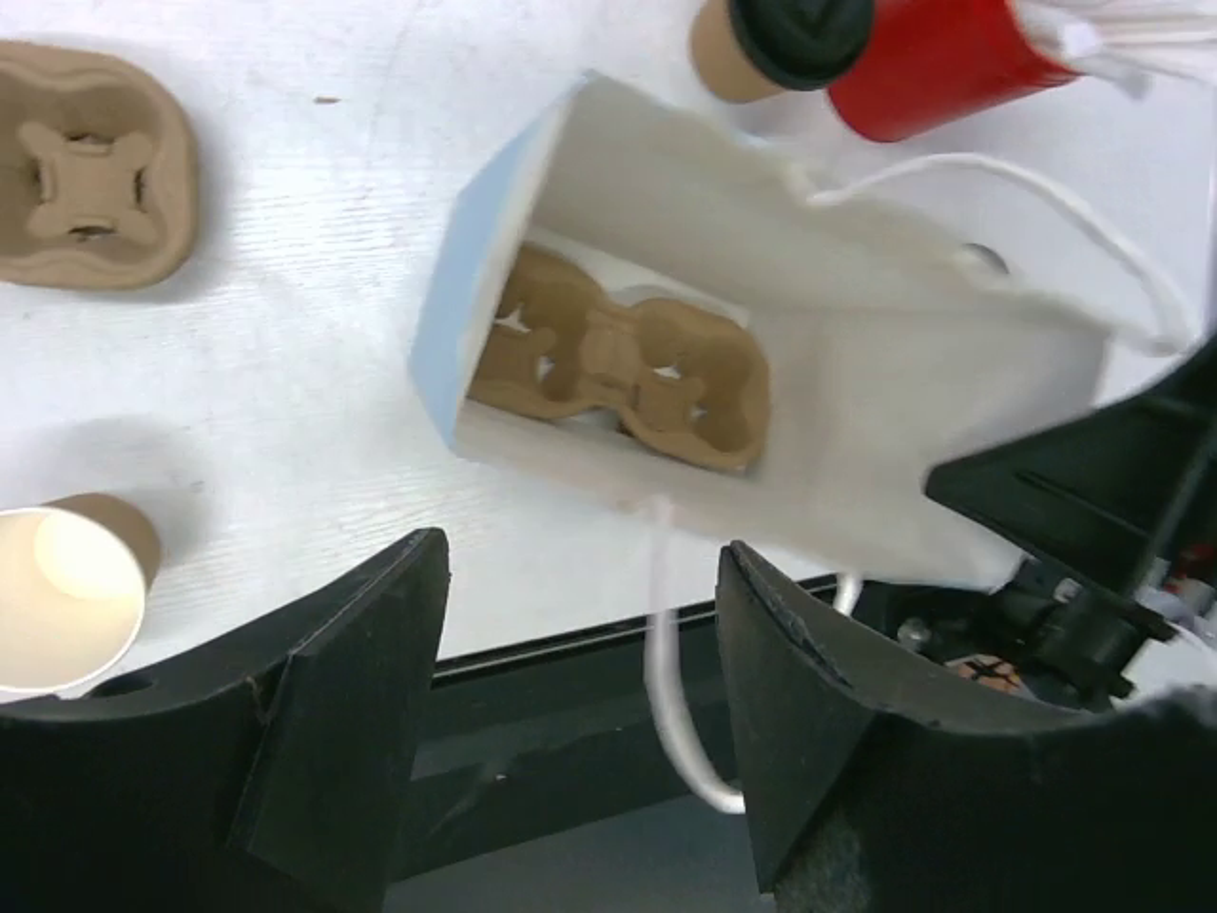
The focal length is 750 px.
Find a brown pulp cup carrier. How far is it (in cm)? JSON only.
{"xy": [99, 160], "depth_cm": 37.4}
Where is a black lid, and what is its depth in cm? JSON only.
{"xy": [801, 42], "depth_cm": 38.4}
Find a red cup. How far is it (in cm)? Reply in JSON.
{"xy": [940, 61], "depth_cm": 42.0}
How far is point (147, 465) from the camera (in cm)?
42.0
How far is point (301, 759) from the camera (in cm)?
8.1
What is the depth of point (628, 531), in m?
0.52
